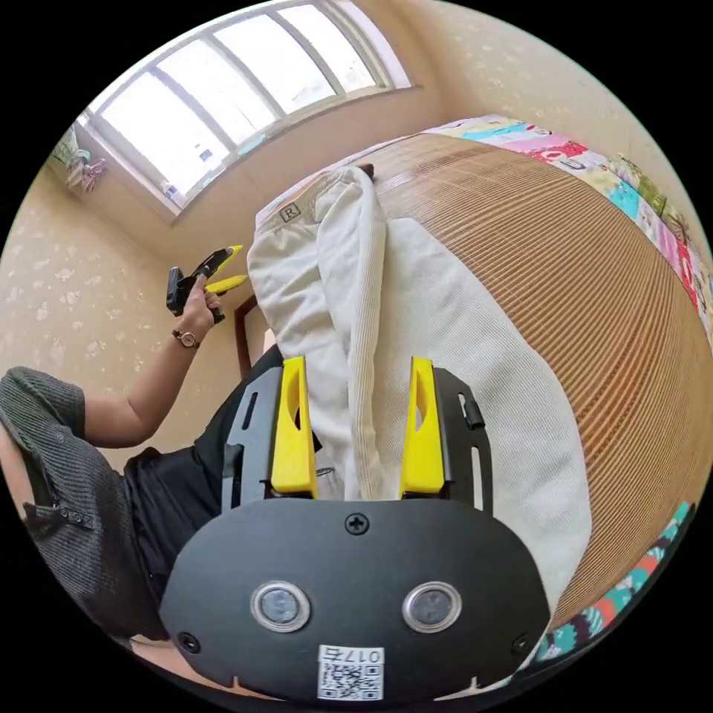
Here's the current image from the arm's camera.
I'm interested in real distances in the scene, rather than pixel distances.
As the crow flies, the point at (288, 459) to the point at (436, 349) is 167 millimetres.
Relative to the camera, the point at (424, 437) sits at a depth of 74 millimetres.
The distance between the lens and the point at (263, 451) is 67 millimetres.
The range from the camera to the point at (419, 489) is 59 millimetres.
The point at (424, 437) lies at a distance from the point at (472, 513) of about 34 millimetres.
In the depth comparison of the point at (436, 349) and the point at (278, 476), the closer one is the point at (278, 476).
